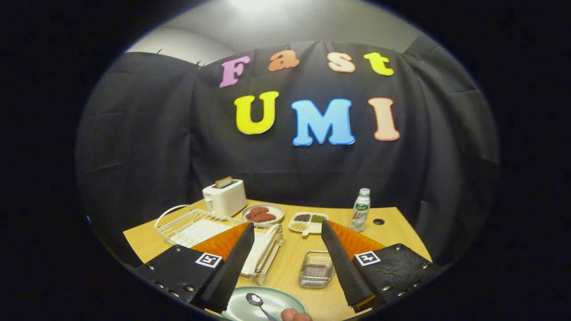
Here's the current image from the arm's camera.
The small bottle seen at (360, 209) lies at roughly 42.6 cm from the camera.
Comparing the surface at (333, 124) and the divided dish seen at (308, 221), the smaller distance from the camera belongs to the divided dish seen at (308, 221).
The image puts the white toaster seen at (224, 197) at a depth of 56.4 cm.
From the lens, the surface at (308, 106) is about 73.0 cm away.
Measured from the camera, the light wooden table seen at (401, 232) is 37.4 cm away.
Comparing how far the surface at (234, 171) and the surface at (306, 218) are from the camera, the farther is the surface at (234, 171).
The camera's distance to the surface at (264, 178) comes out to 85.2 cm.
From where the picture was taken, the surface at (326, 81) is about 68.0 cm away.
